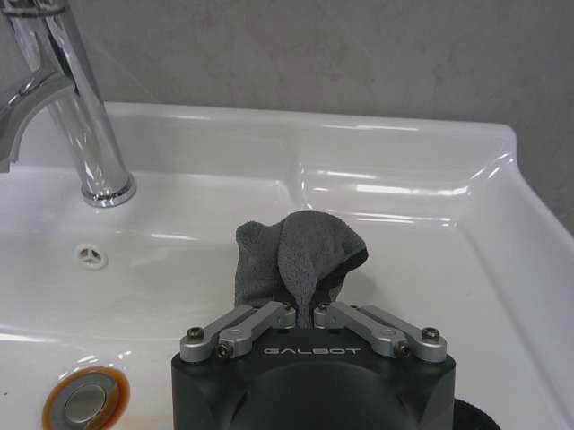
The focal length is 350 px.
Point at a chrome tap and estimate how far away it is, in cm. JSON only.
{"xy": [60, 84], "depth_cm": 25.1}
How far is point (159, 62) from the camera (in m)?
0.328
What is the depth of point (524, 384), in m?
0.226
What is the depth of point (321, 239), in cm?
20.0
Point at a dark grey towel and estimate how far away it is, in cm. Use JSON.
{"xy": [301, 255], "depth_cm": 18.7}
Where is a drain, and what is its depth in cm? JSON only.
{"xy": [91, 257], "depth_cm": 31.9}
